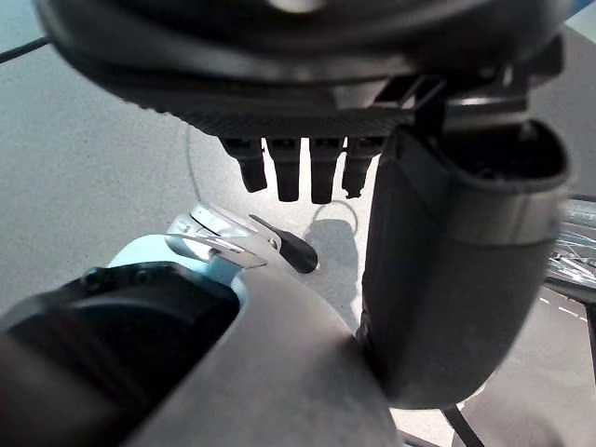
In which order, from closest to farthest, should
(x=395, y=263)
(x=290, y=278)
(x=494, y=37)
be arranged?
1. (x=494, y=37)
2. (x=395, y=263)
3. (x=290, y=278)

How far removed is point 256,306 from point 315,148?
0.280ft

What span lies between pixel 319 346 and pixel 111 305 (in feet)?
0.186

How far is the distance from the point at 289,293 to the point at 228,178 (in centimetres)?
57.3

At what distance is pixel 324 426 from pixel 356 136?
85mm

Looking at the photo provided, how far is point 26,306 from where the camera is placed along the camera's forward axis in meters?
0.061

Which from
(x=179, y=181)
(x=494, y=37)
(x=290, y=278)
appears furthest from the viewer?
(x=179, y=181)

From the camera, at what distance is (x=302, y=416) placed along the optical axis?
2.92 inches

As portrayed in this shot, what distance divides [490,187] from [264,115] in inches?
1.91

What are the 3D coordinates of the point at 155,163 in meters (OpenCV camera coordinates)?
(-0.340, -0.154, 0.616)

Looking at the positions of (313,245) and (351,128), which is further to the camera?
(313,245)

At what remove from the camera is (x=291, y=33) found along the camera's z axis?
4.6cm

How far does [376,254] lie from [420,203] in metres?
0.021

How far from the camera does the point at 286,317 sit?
0.295ft

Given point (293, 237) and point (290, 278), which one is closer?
point (290, 278)

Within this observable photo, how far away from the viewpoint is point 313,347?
84 millimetres

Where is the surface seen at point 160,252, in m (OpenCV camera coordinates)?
(-0.108, 0.013, 0.202)

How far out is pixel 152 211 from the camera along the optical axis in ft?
2.033

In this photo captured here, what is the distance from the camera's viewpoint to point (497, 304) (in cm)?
6.1

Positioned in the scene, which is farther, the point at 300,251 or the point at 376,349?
the point at 300,251

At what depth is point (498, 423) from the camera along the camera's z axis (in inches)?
25.86

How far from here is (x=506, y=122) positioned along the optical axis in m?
0.050

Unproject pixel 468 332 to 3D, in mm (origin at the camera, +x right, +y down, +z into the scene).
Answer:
(37, 24, 67)
